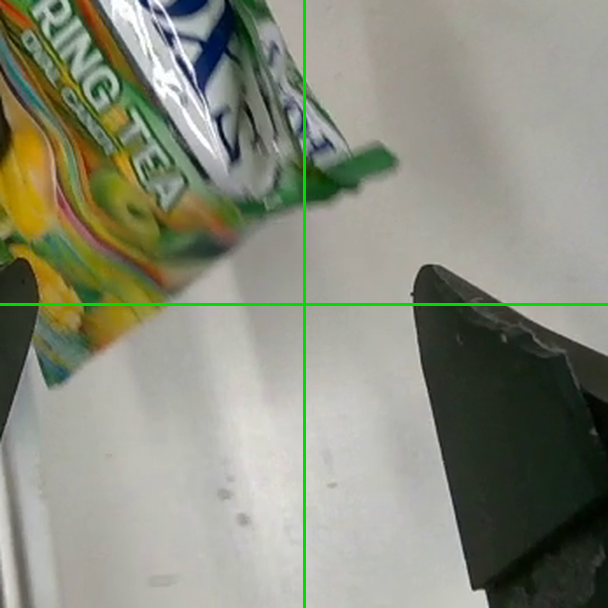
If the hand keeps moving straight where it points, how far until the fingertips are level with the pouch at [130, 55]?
Estimated 4.5 centimeters.

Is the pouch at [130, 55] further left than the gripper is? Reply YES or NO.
YES.

